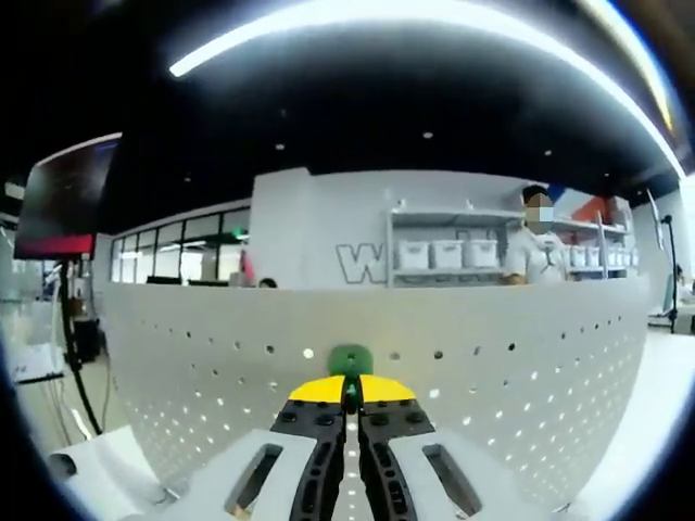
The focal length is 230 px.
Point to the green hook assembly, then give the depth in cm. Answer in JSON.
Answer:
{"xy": [349, 359], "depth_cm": 12.2}

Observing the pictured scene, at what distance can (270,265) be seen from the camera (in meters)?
2.60

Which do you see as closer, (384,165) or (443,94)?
(443,94)

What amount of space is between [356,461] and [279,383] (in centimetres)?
8.0

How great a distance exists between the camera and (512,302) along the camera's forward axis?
0.383 ft

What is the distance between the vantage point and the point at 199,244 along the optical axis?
352.5cm

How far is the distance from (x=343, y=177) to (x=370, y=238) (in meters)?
0.88

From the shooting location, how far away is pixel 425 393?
0.12 metres

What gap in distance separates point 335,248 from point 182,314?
2575mm

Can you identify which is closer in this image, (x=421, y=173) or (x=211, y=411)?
(x=211, y=411)

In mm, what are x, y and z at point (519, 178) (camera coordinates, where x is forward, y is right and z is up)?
(2451, 2388, 1281)

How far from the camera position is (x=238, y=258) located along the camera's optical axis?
11.041 ft

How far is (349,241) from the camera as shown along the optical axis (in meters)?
2.69

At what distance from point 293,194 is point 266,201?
0.37 m

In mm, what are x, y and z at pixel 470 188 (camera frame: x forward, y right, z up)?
(2530, 1515, 1022)

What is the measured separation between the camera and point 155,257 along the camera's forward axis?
364.1 centimetres

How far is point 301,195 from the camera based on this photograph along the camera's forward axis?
2.67 m

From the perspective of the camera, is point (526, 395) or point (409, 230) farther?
point (409, 230)
